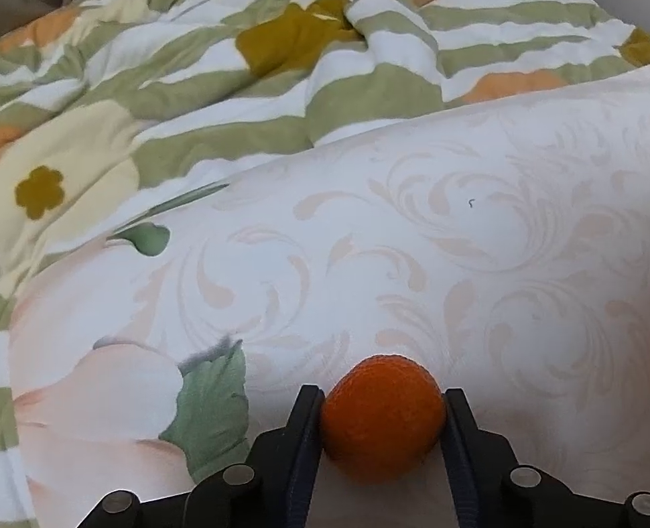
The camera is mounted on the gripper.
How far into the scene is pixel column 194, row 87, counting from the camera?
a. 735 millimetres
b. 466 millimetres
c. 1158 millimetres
b
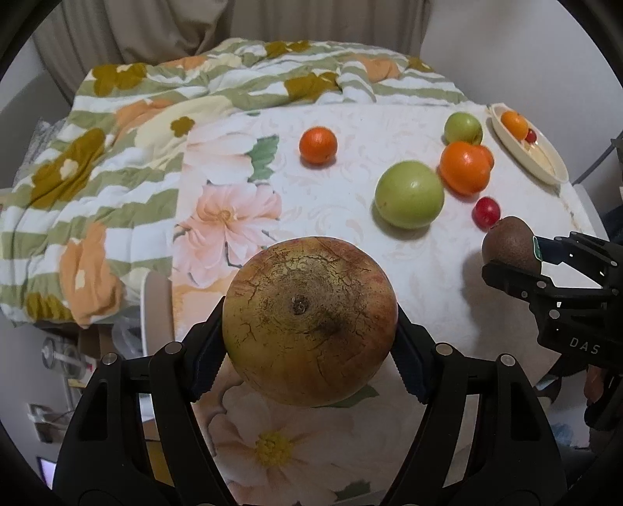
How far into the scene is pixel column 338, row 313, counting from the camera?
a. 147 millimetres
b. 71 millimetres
b
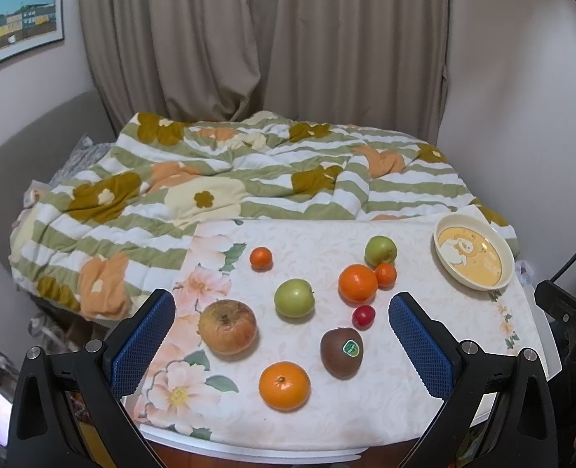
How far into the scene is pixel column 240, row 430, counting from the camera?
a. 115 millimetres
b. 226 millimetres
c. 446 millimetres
b
